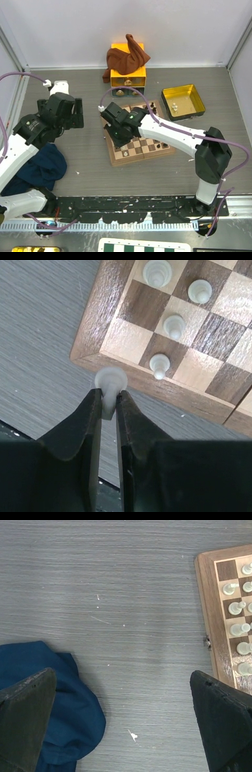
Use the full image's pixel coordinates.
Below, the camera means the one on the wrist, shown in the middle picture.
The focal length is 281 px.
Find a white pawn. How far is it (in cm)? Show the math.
Location: (159, 364)
Opposite edges: (155, 354), (165, 374)
Span in the image = √((165 − 155)² + (374 − 354)²) = 22 px
Real span ≈ 1.7 cm
Distance from the camera = focal length × real span ÷ span in the image = 281 × 1.7 ÷ 22 = 21.7 cm
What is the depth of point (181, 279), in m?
0.193
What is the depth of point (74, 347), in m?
0.230
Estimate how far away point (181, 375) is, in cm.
22.6
